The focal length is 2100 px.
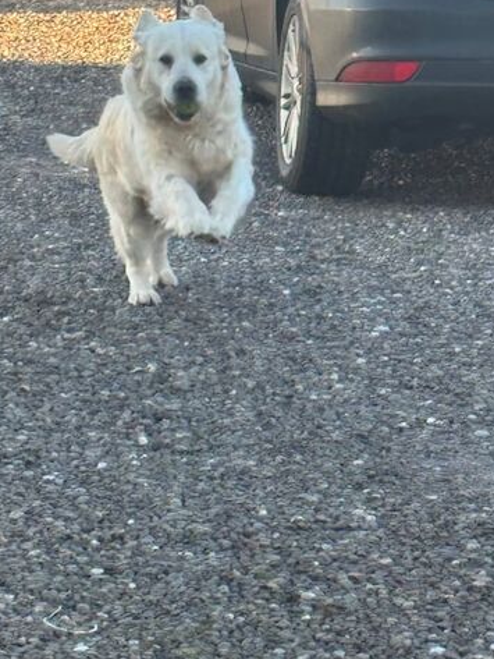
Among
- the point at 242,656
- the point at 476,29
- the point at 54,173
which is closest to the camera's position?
the point at 242,656

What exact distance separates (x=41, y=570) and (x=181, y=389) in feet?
5.05

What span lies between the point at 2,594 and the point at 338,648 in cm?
77

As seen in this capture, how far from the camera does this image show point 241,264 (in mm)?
7768

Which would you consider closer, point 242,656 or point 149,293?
point 242,656

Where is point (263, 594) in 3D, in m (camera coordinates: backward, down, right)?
(-4.47, 0.56, 0.04)

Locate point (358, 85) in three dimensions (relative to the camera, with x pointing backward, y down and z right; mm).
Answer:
(-8119, -934, 427)

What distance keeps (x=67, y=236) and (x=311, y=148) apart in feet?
3.55

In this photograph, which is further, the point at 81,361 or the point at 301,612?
the point at 81,361

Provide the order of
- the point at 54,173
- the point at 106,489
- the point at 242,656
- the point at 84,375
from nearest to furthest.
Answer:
the point at 242,656 → the point at 106,489 → the point at 84,375 → the point at 54,173

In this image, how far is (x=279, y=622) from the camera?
431cm

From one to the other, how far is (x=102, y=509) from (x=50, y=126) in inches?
237

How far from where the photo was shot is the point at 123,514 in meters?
4.99

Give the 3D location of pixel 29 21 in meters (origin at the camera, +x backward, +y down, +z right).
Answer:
(-14.91, -2.18, -1.54)

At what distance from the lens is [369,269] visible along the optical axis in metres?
7.60

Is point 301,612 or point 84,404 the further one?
point 84,404

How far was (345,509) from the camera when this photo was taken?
5030 mm

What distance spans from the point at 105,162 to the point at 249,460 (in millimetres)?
2323

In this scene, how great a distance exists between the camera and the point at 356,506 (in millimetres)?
5050

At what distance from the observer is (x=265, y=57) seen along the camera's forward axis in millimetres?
9510

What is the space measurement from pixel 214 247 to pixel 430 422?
2460mm

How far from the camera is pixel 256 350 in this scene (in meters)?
6.52

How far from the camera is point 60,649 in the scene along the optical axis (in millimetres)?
4176
